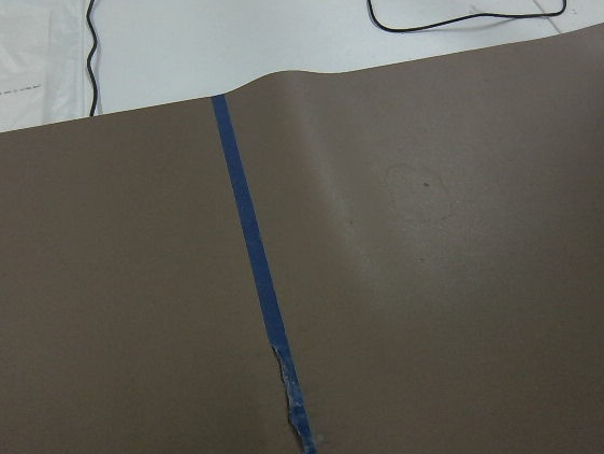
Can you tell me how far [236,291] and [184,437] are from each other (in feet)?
0.274

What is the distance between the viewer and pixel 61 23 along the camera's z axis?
0.581 m

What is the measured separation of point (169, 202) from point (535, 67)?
0.301m

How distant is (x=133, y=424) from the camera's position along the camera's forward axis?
25.5 centimetres

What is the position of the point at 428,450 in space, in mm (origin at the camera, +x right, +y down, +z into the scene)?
(64, 112, 248)

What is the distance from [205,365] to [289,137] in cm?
16.8

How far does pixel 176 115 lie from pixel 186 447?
22.6 centimetres

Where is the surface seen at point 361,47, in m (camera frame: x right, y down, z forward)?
(0.067, -0.202, 0.568)

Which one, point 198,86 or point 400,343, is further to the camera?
point 198,86

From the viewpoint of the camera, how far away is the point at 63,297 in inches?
11.49

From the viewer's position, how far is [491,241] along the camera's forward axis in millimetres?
312

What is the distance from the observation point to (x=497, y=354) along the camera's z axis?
0.274m

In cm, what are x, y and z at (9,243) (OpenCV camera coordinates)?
(-18.0, 1.0, 31.1)

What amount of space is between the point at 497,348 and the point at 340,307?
0.090 metres

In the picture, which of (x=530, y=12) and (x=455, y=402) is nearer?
(x=455, y=402)

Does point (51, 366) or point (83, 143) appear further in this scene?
point (83, 143)

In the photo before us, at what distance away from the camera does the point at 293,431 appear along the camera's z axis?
25.3 centimetres

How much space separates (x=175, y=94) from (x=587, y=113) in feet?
1.250

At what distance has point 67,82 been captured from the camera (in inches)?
20.86

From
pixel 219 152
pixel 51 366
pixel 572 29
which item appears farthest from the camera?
pixel 572 29

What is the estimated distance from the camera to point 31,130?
0.359 meters

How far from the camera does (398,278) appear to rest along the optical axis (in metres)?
0.298

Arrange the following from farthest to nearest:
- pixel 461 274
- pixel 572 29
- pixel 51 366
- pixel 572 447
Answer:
pixel 572 29 > pixel 461 274 > pixel 51 366 > pixel 572 447
